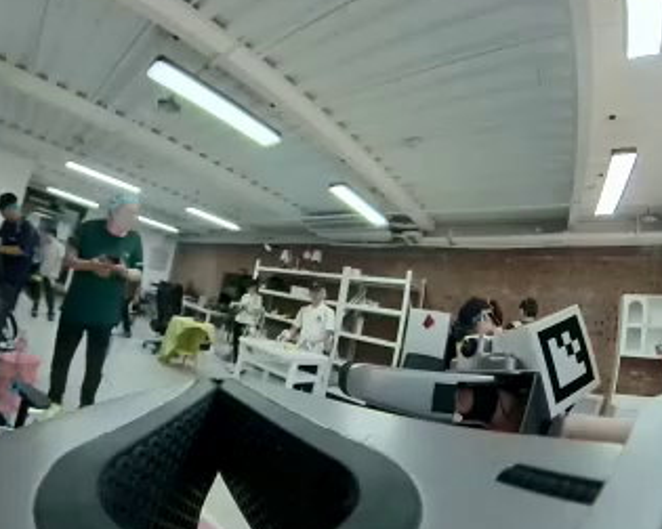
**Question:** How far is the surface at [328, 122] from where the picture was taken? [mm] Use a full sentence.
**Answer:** The distance from the camera to the surface at [328, 122] is 2681 mm.

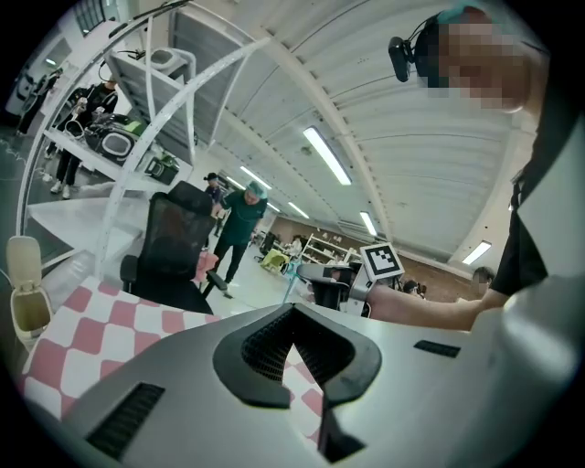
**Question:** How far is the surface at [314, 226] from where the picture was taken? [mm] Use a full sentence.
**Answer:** The distance from the camera to the surface at [314, 226] is 5167 mm.

